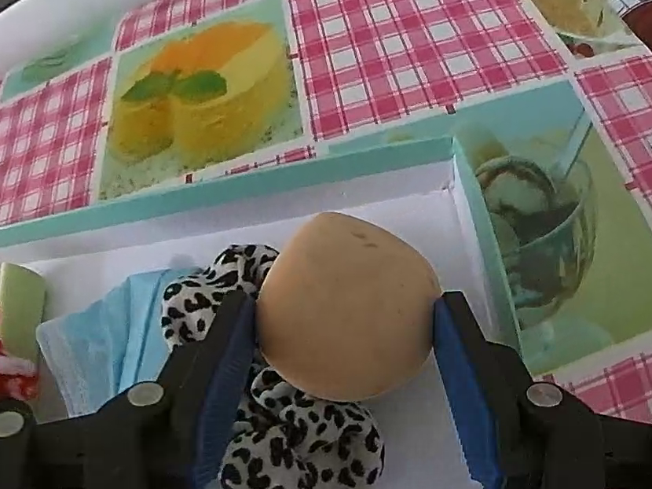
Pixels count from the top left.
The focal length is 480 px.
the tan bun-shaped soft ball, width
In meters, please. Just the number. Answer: 0.045
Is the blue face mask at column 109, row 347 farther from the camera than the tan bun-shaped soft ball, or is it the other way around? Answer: blue face mask
